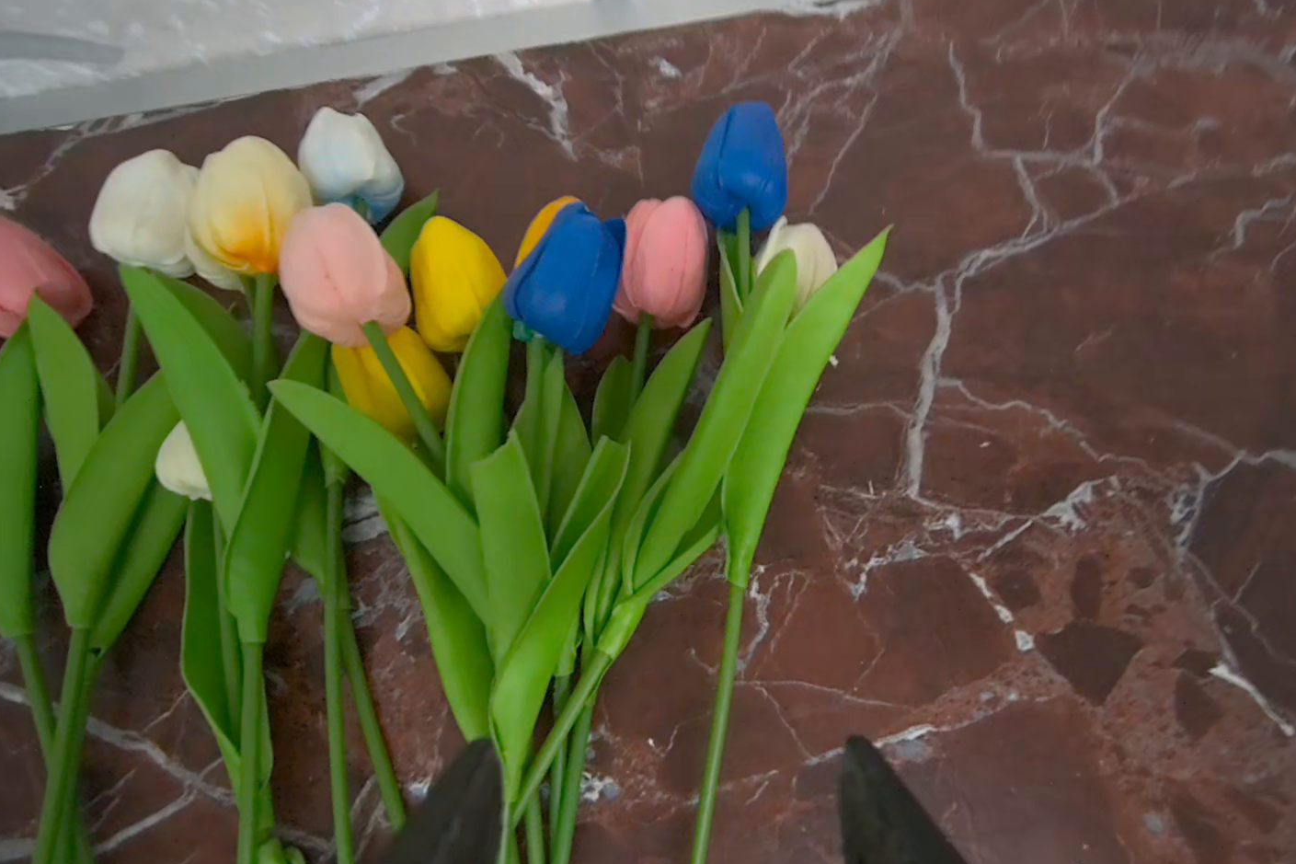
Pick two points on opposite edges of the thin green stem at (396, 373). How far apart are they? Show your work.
True size ≈ 4.7 cm
Edges: (370, 322), (442, 461)
Apparent size = √((442 − 370)² + (461 − 322)²) = 157 px
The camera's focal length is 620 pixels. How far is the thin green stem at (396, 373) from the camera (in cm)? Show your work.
Distance from the camera = focal length × true size / apparent size = 620 × 4.7 / 157 = 18.6 cm
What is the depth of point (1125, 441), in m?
0.221
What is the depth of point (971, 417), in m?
0.227
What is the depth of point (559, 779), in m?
0.191
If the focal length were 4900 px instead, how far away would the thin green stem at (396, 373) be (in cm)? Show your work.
Distance from the camera = focal length × true size / apparent size = 4900 × 4.7 / 157 = 146.7 cm
